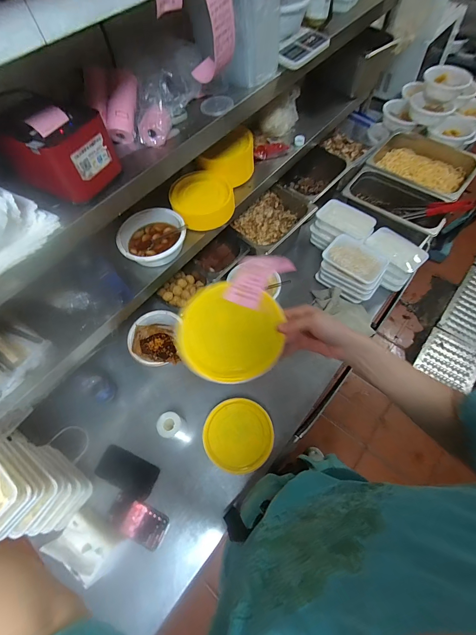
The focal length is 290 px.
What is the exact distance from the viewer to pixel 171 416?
0.727m

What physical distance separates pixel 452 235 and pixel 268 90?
1.922m

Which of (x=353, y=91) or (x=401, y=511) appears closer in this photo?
(x=401, y=511)

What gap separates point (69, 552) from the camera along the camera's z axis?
615mm

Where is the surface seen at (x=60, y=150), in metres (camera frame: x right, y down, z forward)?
(-0.262, -0.246, 0.434)

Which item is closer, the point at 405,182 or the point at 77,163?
the point at 77,163

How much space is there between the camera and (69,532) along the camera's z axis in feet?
2.089

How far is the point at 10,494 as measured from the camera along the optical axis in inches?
19.54

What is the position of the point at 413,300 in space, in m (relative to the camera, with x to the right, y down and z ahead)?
(1.097, -0.103, 1.837)

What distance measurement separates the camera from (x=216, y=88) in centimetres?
66.9

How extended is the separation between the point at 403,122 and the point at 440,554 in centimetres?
155.2

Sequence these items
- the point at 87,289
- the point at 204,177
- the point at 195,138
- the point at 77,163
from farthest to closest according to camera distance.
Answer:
the point at 204,177 > the point at 87,289 > the point at 195,138 > the point at 77,163

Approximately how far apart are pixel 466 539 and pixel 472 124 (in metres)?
1.663

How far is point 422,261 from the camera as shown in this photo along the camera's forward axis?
0.887 meters

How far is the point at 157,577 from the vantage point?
2.132ft

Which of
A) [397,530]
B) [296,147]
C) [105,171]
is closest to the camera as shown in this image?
[397,530]

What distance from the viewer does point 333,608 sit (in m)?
0.222

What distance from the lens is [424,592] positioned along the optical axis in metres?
0.200

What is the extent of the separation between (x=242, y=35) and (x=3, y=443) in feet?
3.147

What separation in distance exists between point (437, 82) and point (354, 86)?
1.558ft

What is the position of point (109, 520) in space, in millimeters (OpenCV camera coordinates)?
(-313, 493, 714)

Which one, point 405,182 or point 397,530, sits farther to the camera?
point 405,182

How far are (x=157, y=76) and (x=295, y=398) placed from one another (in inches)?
32.15
